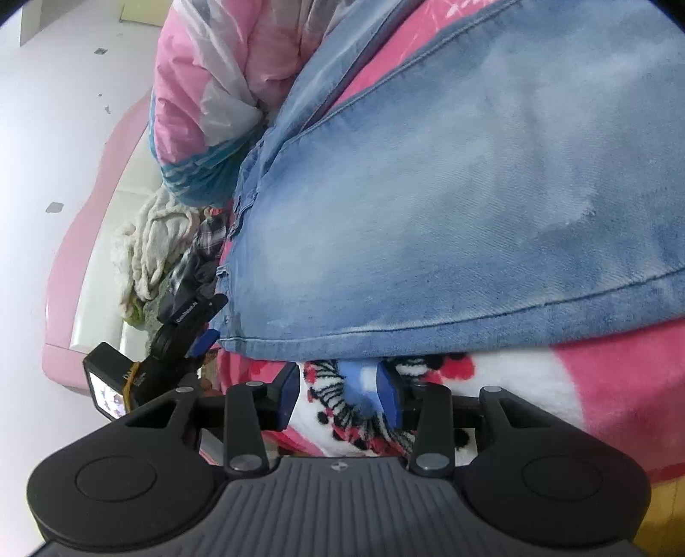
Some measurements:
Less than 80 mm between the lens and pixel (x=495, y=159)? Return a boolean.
false

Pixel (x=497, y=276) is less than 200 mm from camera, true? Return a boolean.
true

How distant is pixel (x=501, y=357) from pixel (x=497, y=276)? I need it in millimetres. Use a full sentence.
In the real scene, pixel (x=497, y=276) and pixel (x=501, y=357) are separated by 29 mm, point to point.

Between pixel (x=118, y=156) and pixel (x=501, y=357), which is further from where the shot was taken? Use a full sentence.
Of pixel (x=501, y=357) and pixel (x=118, y=156), the more distant from the viewpoint is pixel (x=118, y=156).

